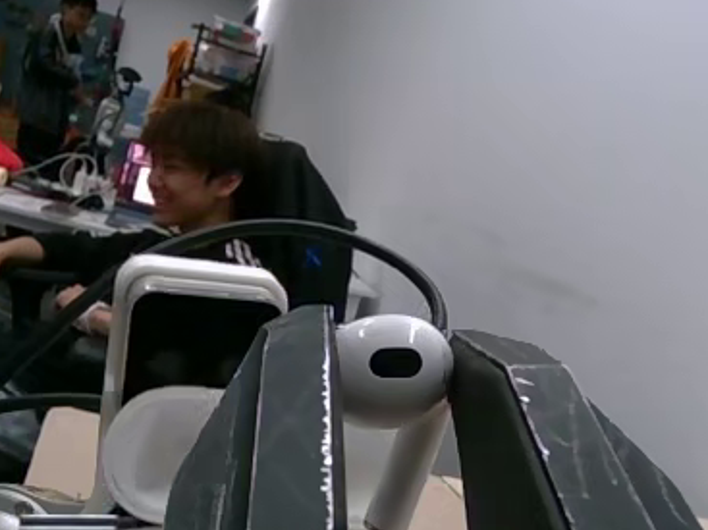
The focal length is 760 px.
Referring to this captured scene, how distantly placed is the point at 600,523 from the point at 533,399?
1.5 cm

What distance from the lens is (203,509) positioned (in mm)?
62

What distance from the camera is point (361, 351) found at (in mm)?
98

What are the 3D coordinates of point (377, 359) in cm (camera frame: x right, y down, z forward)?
(0.3, 1.2, 9.8)

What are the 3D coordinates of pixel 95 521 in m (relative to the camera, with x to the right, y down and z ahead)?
(-0.068, 0.068, 0.197)

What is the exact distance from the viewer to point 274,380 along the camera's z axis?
0.252 ft

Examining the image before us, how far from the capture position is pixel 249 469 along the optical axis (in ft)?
0.214

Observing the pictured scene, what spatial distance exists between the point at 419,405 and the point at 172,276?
11.4cm

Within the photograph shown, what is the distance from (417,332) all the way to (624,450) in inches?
1.39

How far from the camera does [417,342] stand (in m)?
0.098

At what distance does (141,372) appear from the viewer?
0.654 feet

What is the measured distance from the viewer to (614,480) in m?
0.066

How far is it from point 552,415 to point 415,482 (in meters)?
0.051

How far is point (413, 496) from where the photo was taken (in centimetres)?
12.0

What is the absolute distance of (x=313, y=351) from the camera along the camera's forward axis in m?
0.085

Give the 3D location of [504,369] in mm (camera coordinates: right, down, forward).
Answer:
(16, 11, 81)
